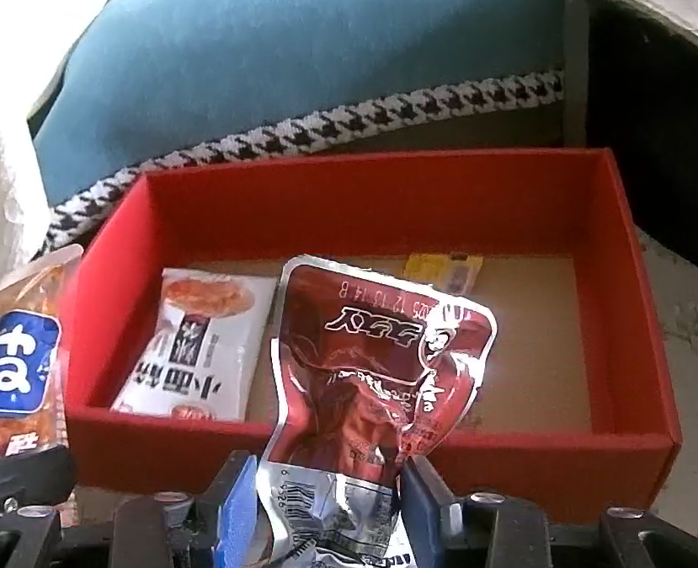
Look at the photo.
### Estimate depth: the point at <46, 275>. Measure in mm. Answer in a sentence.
The distance between the lens and the point at <46, 275> is 185 millimetres.

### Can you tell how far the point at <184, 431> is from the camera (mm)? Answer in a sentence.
In this image, the depth of the point at <184, 431> is roughly 230 millimetres.

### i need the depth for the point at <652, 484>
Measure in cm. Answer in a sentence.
The range from the camera to the point at <652, 484> is 20.9 centimetres.

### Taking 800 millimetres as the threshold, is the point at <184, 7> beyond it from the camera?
no

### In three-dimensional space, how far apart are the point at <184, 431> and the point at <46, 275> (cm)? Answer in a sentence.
The straight-line distance between the point at <184, 431> and the point at <46, 275> is 8.2 centimetres.

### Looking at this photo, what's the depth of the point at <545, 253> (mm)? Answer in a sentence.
The point at <545, 253> has a depth from the camera of 361 millimetres.

